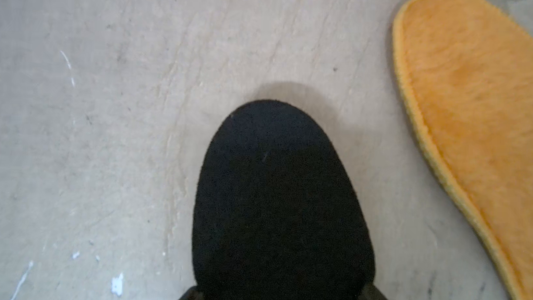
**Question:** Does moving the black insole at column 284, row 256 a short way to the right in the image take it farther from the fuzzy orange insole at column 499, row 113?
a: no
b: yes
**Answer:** a: no

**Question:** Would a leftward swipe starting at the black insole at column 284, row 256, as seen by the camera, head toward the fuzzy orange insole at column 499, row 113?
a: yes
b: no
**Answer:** b: no

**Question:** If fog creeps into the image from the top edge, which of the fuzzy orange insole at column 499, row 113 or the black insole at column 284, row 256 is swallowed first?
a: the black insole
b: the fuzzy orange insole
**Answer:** b: the fuzzy orange insole

